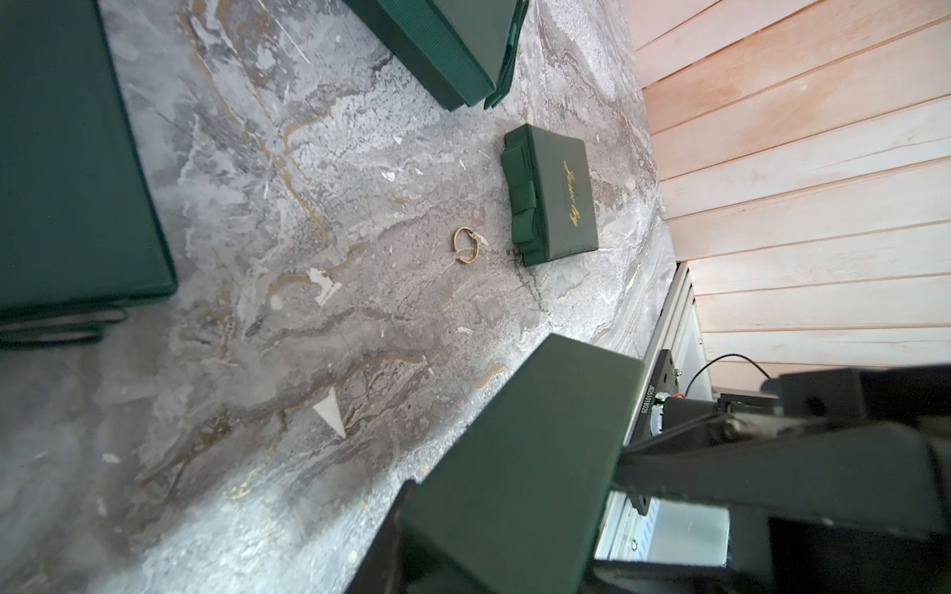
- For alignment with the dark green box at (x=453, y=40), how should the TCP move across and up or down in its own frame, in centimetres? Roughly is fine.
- Aligning the claw with the dark green box at (x=453, y=40) in the tool frame takes 1 centimetre to the left and 12 centimetres up.
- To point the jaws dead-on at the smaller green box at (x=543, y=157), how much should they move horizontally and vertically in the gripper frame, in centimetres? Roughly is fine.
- You'd move 5 centimetres to the right and 7 centimetres up.
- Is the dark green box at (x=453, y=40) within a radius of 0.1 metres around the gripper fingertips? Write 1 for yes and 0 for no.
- 0
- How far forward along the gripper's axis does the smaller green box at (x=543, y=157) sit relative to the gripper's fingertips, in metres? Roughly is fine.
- About 0.17 metres along the axis.
